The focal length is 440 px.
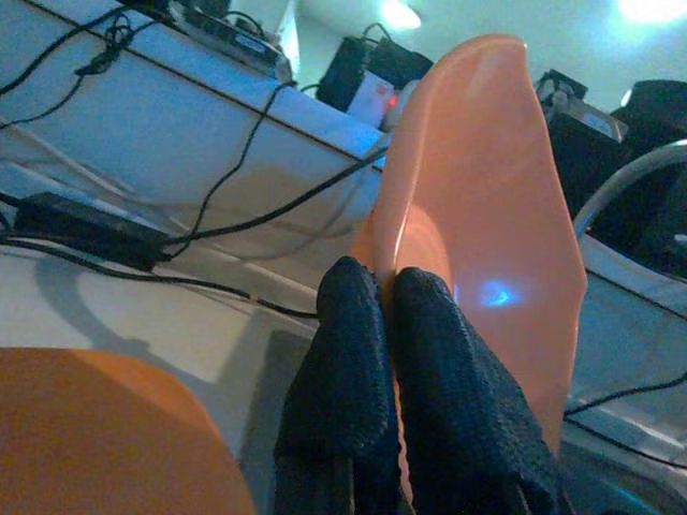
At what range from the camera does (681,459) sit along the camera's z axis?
1.997 ft

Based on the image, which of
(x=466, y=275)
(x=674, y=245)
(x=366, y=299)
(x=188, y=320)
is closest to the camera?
(x=366, y=299)

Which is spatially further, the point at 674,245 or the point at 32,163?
the point at 674,245

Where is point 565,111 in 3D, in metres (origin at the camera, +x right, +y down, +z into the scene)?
(0.312, -0.214, 0.603)

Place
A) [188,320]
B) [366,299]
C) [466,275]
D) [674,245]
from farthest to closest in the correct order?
[674,245] > [188,320] > [466,275] > [366,299]

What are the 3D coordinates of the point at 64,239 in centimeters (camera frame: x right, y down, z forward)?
(-26.9, -2.1, 40.7)

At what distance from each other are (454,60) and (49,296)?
0.348m

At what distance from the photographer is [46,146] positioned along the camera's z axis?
448mm

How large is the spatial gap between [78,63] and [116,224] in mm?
168

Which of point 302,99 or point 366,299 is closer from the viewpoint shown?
point 366,299

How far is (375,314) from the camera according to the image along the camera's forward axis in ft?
0.243

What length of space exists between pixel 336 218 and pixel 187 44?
0.238m

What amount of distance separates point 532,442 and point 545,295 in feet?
0.672

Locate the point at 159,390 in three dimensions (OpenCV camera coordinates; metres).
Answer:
(-0.112, 0.077, 0.256)

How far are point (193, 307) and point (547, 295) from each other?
326mm

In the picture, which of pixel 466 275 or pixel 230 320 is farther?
pixel 230 320

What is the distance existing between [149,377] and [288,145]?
0.297 metres

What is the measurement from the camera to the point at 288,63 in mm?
422

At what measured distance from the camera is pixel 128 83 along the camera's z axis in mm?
448

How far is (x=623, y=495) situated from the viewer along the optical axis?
1.553ft

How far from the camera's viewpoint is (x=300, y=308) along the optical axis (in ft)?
1.694

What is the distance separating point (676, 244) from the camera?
1.829 ft

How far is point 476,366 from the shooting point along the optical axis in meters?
0.065
